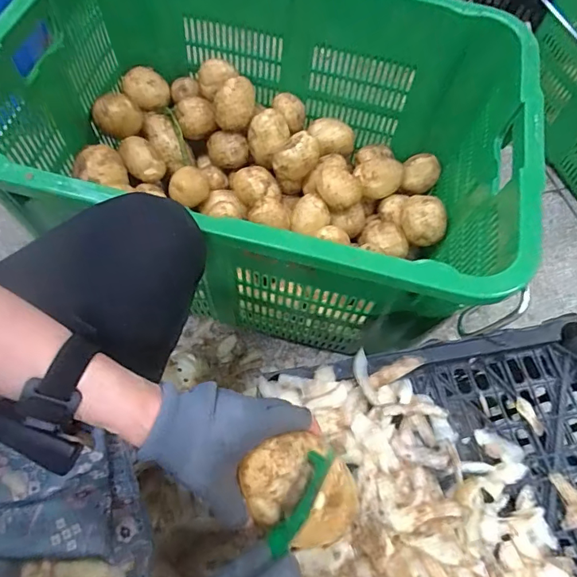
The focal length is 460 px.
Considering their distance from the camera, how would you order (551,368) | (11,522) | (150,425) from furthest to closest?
(551,368), (11,522), (150,425)

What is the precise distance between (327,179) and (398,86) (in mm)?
218

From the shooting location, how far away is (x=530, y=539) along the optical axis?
413mm

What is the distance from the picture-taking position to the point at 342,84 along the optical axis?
2.674ft

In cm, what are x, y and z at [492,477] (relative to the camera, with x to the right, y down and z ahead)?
(19.7, 18.2, 44.1)

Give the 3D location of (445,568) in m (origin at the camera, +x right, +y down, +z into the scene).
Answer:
(0.131, 0.233, 0.380)

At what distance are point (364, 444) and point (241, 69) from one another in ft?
2.341

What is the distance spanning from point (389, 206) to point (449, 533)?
53.0 centimetres

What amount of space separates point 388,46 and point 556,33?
0.439 metres

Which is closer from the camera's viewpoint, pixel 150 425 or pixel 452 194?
pixel 150 425

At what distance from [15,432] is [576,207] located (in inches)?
42.32

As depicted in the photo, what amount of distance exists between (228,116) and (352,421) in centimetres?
57.4

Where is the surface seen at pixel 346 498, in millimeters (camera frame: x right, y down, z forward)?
(46, 169, 368)

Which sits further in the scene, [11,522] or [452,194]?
[452,194]

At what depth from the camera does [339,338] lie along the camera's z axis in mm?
676

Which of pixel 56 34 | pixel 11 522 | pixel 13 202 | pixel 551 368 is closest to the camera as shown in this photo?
pixel 11 522

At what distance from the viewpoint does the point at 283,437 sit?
357 mm

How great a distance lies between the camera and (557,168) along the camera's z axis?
0.982 metres

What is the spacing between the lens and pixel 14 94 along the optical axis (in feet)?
1.999

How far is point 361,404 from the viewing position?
45.7 centimetres

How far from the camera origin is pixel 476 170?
0.678 meters

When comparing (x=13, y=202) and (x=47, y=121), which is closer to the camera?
(x=13, y=202)

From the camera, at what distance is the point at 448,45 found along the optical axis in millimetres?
698
